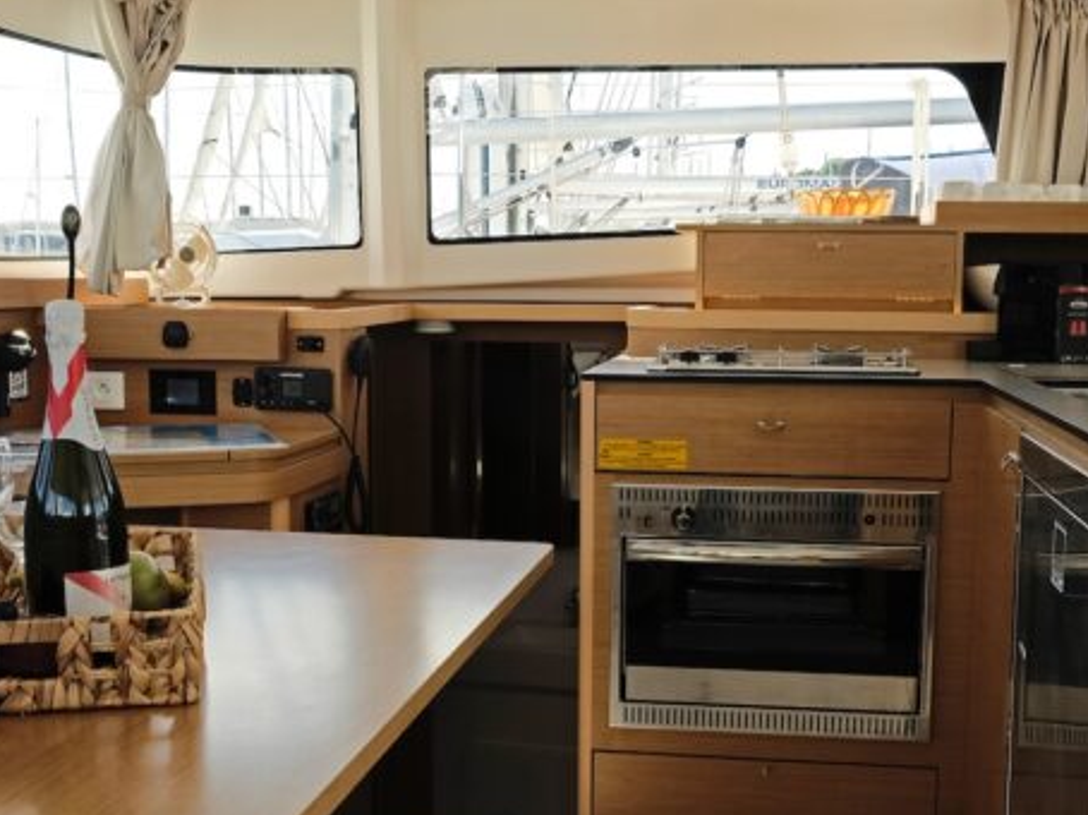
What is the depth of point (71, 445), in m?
1.171
